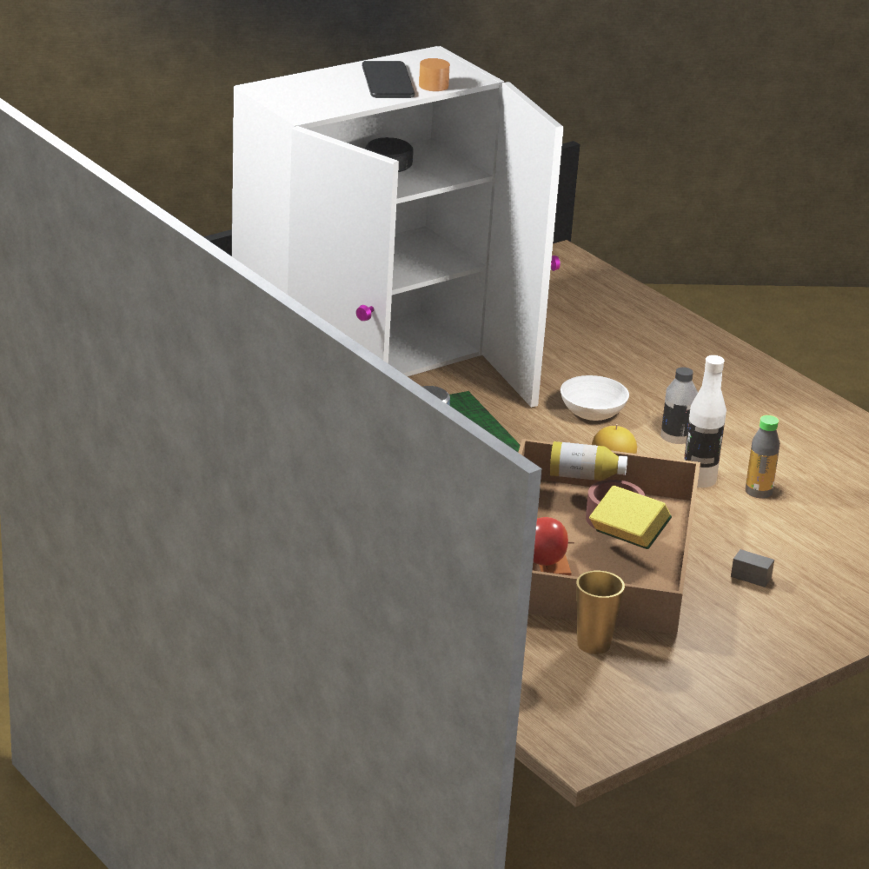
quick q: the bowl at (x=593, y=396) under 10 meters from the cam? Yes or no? yes
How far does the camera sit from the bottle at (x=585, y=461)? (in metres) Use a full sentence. Seen from the camera, the bottle at (x=585, y=461) lies at a depth of 3.71 meters.
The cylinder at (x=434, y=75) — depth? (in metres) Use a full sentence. The cylinder at (x=434, y=75) is at a depth of 3.87 meters.
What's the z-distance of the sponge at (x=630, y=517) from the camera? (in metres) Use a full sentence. The sponge at (x=630, y=517) is at a depth of 3.59 meters.
